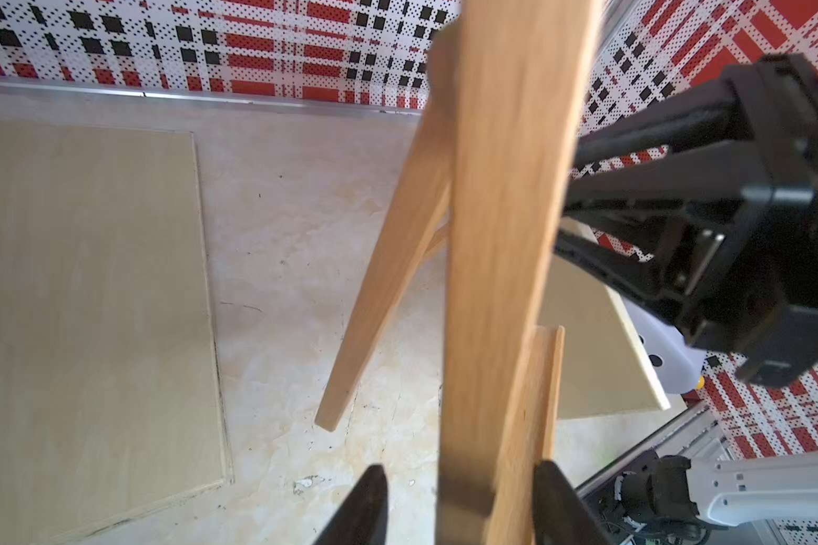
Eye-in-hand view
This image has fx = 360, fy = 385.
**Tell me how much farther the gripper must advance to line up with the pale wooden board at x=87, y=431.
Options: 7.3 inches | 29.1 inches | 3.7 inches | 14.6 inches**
7.3 inches

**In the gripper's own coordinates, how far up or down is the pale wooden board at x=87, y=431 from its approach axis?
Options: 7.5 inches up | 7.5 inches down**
7.5 inches down

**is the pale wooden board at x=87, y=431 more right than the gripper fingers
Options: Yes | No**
No

